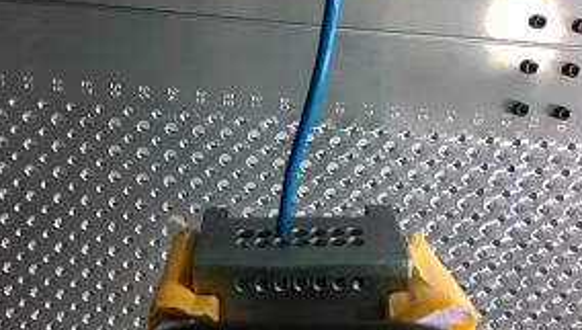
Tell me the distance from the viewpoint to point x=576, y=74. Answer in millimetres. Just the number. 431
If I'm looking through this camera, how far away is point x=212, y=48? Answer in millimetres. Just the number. 428
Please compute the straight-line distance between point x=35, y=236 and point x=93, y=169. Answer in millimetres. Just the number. 72
